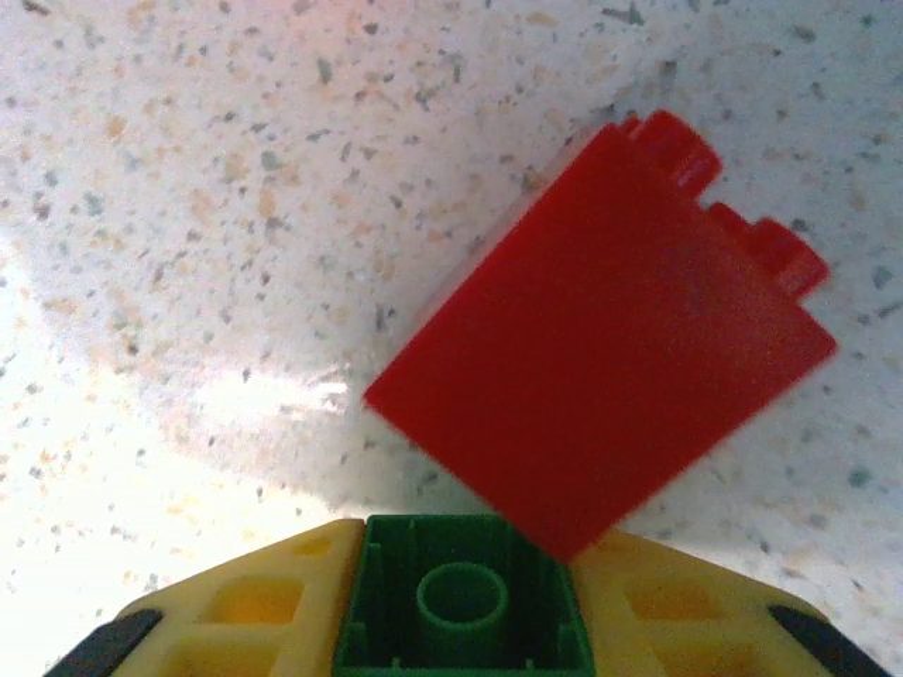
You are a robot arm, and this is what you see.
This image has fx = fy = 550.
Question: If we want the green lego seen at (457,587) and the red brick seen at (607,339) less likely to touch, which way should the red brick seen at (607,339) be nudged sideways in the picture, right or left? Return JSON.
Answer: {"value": "right"}

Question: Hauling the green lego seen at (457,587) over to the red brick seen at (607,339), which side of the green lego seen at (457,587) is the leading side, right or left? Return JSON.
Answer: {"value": "right"}

